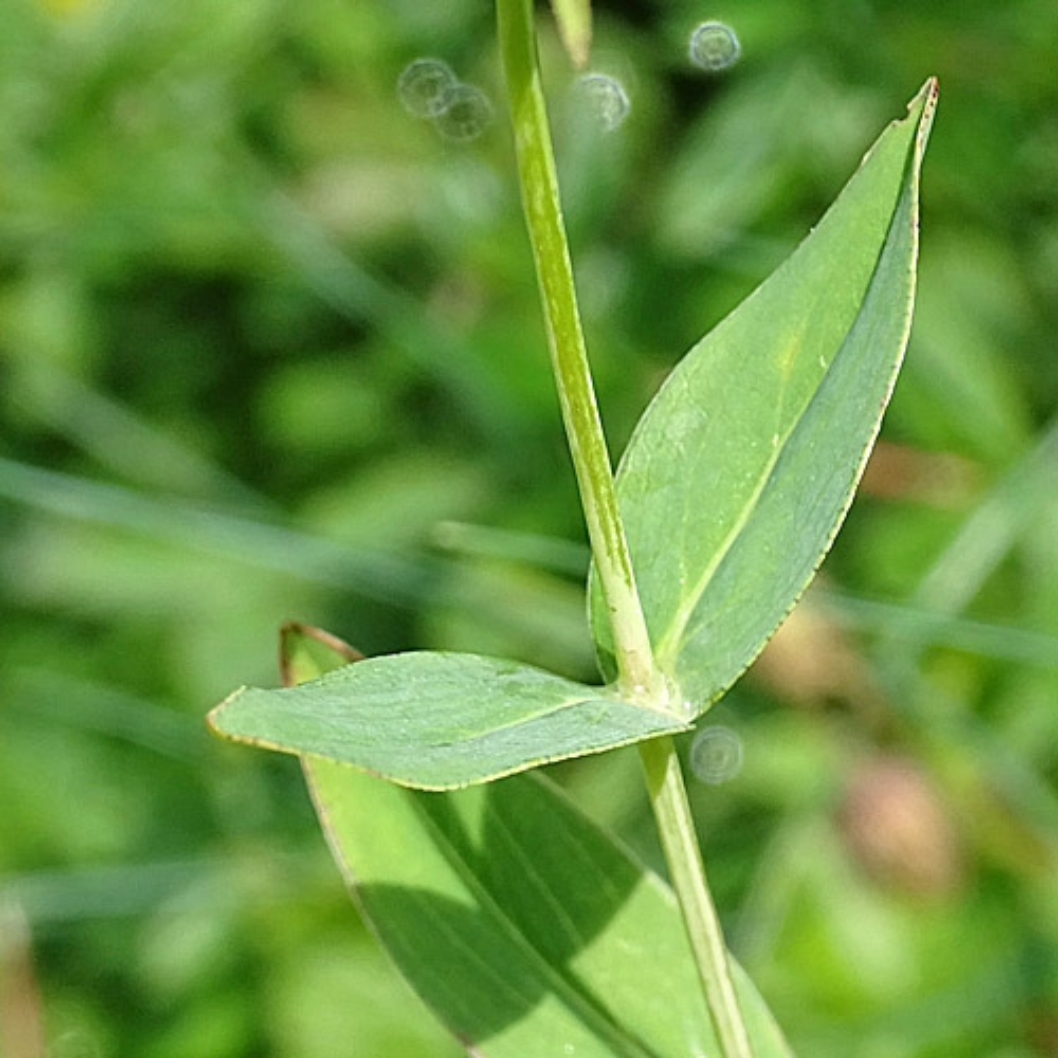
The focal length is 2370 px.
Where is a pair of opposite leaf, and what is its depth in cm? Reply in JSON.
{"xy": [680, 515], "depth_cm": 18.5}
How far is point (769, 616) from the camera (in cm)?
17.0
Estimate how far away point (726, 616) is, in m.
0.178
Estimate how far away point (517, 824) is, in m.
0.191
